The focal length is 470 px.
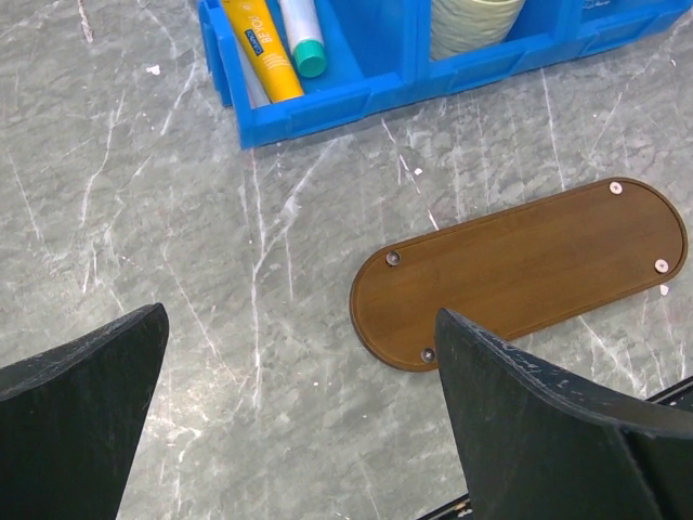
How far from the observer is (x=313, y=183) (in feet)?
1.345

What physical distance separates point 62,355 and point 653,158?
0.542 m

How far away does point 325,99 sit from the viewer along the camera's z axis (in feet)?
1.223

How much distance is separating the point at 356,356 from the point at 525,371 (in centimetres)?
28.2

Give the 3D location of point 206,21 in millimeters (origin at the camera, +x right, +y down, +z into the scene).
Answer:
(-101, -171, 329)

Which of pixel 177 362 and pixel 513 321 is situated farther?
pixel 513 321

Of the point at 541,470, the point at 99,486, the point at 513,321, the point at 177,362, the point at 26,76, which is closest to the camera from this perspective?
the point at 541,470

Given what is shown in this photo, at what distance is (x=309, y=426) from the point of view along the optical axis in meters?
0.349

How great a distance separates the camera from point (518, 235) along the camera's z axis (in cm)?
39.5

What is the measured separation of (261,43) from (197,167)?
4.96 inches

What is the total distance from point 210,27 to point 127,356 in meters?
0.289

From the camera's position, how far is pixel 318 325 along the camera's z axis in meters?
0.373

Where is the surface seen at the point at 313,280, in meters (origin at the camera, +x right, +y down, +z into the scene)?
(-0.028, 0.016, 0.383)

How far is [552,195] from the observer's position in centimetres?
41.3

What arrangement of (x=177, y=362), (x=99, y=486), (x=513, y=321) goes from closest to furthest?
(x=99, y=486)
(x=177, y=362)
(x=513, y=321)

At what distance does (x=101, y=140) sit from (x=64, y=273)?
0.396 feet

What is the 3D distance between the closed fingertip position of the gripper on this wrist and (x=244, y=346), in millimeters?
225

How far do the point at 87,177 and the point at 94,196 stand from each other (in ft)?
0.064

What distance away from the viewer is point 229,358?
0.354 meters

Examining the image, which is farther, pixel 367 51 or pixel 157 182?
pixel 367 51

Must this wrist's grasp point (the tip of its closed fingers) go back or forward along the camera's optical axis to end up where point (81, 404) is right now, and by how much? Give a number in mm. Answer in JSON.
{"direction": "back", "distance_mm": 55}

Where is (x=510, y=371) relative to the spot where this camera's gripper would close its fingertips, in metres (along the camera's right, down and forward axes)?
(0.048, 0.004, -0.054)

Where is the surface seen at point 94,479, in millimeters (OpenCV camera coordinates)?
(-56, 49, 100)

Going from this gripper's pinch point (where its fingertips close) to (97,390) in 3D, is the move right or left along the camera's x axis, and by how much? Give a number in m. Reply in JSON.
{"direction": "left", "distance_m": 0.040}

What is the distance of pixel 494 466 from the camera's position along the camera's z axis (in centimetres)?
10.1

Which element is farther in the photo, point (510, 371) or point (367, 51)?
point (367, 51)

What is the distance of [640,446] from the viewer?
0.057 metres
